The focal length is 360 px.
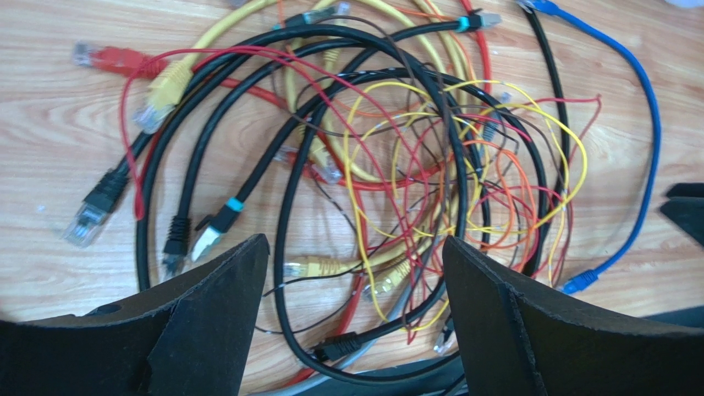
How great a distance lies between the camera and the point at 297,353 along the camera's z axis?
0.218 m

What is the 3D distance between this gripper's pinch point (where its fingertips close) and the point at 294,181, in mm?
75

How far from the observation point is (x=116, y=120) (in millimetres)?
199

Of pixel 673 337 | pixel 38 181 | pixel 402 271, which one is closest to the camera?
pixel 673 337

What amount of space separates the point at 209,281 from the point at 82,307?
0.154m

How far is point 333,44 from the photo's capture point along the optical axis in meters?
0.229

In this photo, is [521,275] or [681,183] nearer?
[521,275]

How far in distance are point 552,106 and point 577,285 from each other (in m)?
0.165

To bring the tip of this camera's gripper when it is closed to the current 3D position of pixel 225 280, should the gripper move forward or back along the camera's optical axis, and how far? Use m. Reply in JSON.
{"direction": "back", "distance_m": 0.049}

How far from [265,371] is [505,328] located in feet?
0.621

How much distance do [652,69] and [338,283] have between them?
413mm

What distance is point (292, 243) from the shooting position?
0.777 feet

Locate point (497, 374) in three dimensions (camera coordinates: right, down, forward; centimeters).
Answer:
(3.6, 4.5, 9.1)

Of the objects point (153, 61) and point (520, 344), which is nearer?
point (520, 344)

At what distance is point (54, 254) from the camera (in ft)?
0.617

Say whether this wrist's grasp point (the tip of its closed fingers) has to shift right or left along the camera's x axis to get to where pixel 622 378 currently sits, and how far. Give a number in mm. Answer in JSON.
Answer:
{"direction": "right", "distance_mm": 40}

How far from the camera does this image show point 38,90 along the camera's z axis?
18.5cm

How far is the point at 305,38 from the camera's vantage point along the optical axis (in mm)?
232

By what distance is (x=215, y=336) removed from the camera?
0.309 feet

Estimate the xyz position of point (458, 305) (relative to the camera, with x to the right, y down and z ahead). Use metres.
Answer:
(0.036, 0.037, 0.125)

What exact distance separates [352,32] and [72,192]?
182 mm

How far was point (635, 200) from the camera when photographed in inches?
14.74

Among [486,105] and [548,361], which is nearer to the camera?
[548,361]

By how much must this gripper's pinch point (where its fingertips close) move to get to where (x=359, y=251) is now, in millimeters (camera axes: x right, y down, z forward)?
(3, 16, 102)

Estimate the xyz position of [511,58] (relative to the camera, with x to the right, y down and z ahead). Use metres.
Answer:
(0.134, -0.124, 0.308)

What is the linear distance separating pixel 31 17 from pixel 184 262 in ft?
0.490

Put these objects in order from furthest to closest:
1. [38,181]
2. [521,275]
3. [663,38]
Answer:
[663,38]
[38,181]
[521,275]
